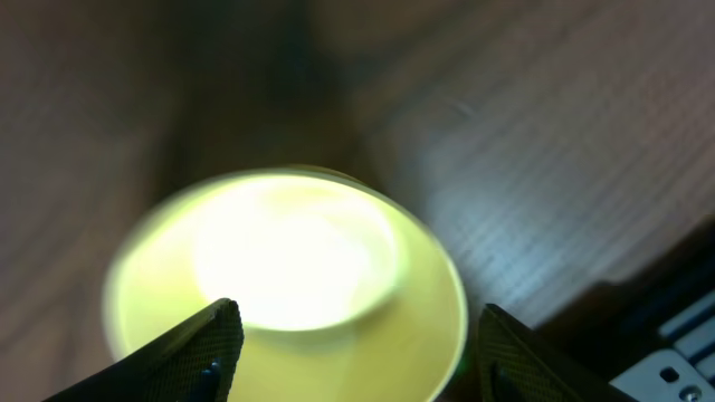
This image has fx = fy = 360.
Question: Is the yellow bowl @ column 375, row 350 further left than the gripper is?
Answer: No

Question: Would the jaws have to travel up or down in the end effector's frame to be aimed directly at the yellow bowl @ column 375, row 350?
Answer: Down

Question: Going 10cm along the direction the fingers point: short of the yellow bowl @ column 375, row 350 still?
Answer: No

